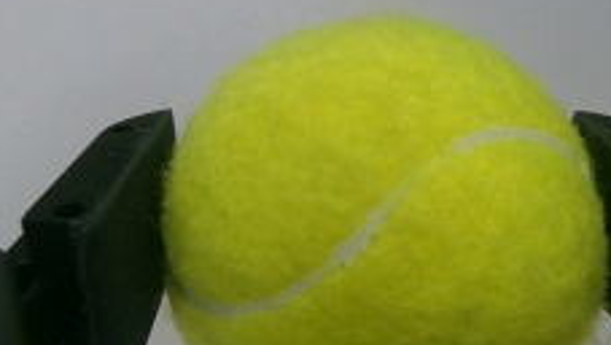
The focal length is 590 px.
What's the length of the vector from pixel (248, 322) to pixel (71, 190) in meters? About 0.031 m, straight-line.
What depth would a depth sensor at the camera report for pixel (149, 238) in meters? Looks like 0.095 m.
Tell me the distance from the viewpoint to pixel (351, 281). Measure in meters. 0.073 m from the camera.
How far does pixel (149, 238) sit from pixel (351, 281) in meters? Straight line: 0.038 m.
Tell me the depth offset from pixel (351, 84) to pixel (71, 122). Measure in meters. Looks like 0.160 m.
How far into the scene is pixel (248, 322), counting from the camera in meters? 0.081 m or so.
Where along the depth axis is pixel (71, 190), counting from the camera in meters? Roughly 0.084 m from the viewpoint.
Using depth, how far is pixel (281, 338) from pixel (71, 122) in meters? Roughly 0.189 m in a straight line.
